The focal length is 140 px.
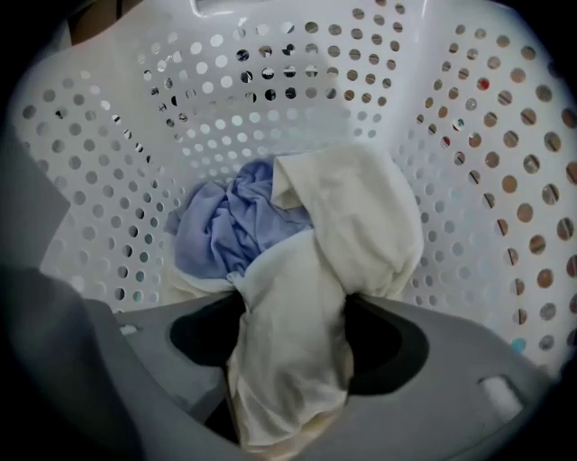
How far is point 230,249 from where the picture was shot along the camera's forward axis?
0.094 metres

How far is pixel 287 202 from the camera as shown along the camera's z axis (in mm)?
97

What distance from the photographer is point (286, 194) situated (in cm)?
9.7

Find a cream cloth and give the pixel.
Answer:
(348, 226)
